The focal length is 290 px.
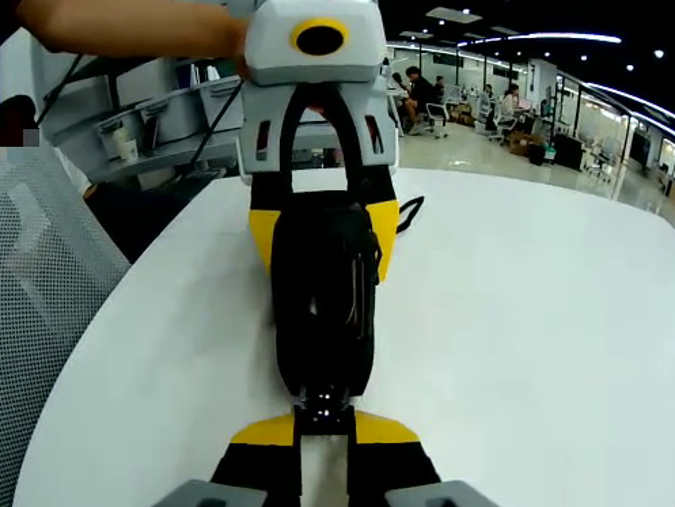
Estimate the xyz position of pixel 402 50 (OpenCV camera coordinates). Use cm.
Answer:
(132.9, -412.4, 466.3)

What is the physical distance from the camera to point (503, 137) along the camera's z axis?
4.08 m

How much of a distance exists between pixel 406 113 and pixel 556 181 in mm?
2334

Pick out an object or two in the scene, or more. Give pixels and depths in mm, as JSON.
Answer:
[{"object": "case", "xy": [325, 283], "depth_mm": 105}]

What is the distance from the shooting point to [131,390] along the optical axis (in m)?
0.13

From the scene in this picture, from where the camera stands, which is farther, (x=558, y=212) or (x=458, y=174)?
(x=458, y=174)

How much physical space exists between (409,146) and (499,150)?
5.304 feet

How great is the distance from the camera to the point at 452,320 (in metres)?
0.18

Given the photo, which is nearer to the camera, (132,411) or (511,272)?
(132,411)

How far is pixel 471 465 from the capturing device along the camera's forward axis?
10.0 centimetres

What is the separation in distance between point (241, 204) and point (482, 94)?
19.502 ft

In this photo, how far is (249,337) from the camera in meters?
0.17

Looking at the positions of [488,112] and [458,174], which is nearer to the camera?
[458,174]

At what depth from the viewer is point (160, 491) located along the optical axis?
85 millimetres

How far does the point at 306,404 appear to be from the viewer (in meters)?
0.11

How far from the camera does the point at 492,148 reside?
12.572 feet

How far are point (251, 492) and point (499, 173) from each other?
3.55 meters

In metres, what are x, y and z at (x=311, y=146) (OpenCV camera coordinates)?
(-0.080, -0.345, 0.874)
